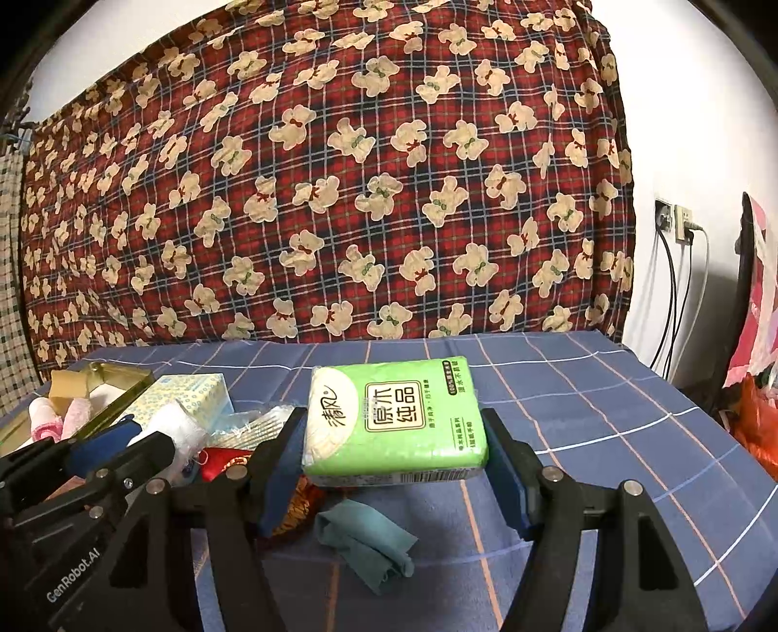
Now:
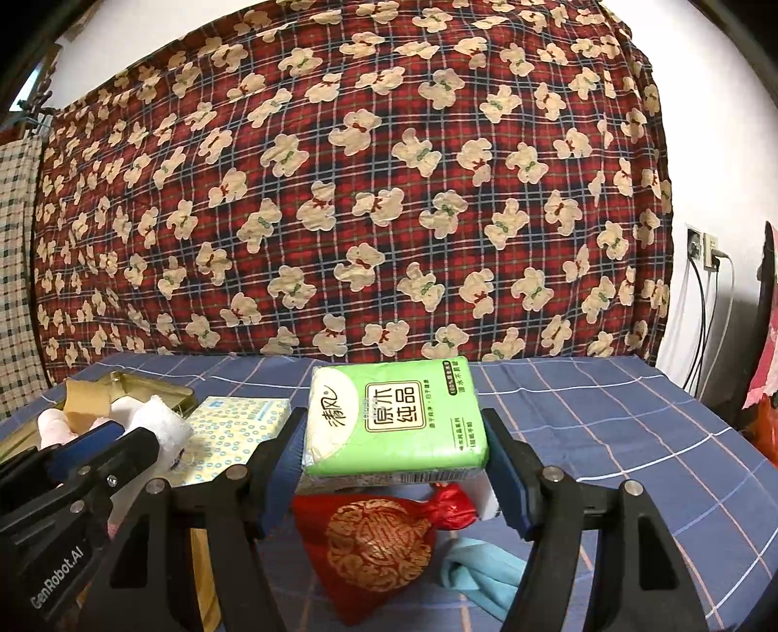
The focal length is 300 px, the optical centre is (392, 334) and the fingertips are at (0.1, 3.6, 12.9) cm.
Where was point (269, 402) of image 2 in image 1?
[205, 377]
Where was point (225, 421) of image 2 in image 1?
[167, 393]
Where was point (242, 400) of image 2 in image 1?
[186, 376]
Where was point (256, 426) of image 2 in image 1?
[189, 395]
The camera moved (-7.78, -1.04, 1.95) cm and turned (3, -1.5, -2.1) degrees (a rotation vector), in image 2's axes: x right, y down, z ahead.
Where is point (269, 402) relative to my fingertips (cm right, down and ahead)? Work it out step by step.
Match in image 1: (205, 377)
Lens distortion: too large to triangulate
Depth by eye ≈ 24.6 cm
Right of the camera ≈ -11.0 cm
Down from the camera ≈ 6.1 cm
Offset = (right, down, depth) − fingertips = (-11.0, 6.1, 24.6) − (0.1, 3.6, 12.9) = (-11.1, 2.5, 11.7) cm
Would the fingertips close on that exact spot? no
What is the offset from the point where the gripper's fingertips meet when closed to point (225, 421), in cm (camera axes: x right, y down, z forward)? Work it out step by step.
Match in image 1: (167, 393)
Lens distortion: too large to triangulate
Depth by eye ≈ 21.0 cm
Right of the camera ≈ -13.7 cm
Down from the camera ≈ 7.1 cm
Offset = (right, down, depth) − fingertips = (-13.7, 7.1, 21.0) − (0.1, 3.6, 12.9) = (-13.8, 3.5, 8.1) cm
Would the fingertips close on that exact spot? no
